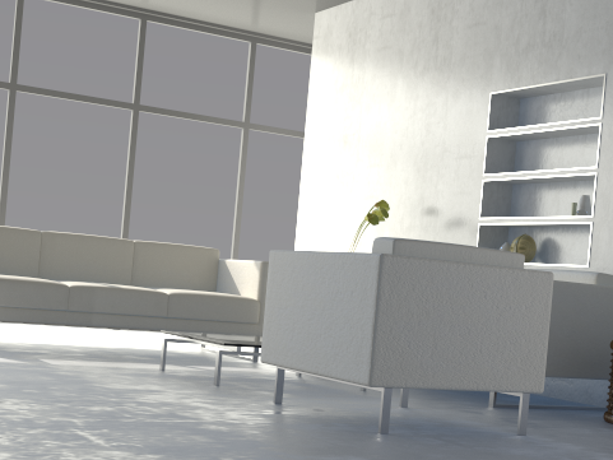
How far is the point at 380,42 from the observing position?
7.68 metres

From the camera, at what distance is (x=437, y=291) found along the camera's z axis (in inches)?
149

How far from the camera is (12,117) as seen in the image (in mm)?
8453

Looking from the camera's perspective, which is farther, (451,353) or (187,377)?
(187,377)

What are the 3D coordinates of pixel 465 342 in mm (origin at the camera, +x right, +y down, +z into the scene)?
(546, 384, 3844)

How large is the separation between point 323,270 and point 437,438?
0.73m

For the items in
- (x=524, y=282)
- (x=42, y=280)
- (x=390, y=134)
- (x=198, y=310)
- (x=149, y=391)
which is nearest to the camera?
(x=524, y=282)

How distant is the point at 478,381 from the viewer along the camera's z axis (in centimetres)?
387

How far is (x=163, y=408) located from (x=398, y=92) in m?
3.99

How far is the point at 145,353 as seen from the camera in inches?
255

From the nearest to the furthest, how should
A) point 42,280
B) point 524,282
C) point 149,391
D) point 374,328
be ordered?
point 374,328
point 524,282
point 149,391
point 42,280

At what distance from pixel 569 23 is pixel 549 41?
6.3 inches

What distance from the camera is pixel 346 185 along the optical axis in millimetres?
7884

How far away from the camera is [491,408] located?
16.2 feet

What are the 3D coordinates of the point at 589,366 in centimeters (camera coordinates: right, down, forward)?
(131, 63, 517)

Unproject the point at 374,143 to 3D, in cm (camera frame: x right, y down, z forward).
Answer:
(45, -58, 762)

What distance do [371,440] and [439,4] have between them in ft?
13.8

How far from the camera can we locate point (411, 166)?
7.20m

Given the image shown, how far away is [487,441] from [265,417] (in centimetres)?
77

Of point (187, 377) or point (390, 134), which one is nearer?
point (187, 377)

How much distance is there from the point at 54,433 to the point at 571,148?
3933mm

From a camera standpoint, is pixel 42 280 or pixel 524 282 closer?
pixel 524 282

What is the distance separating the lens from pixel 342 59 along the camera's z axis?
8110 mm
